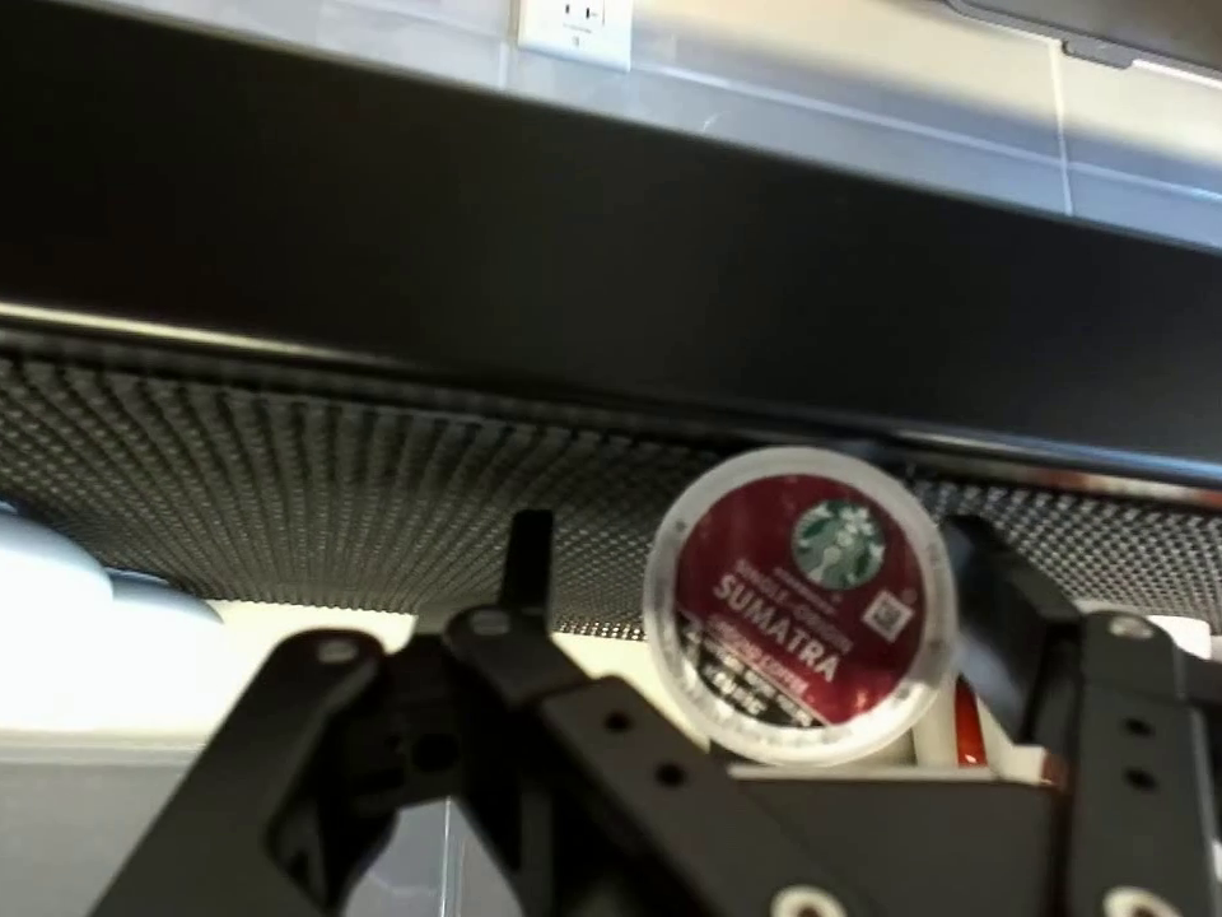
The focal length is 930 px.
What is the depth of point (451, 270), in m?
0.134
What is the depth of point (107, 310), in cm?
12.1
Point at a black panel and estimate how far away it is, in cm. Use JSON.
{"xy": [564, 255], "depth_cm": 14.0}
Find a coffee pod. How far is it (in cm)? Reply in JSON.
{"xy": [798, 606], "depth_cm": 14.9}
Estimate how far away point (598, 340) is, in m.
0.139
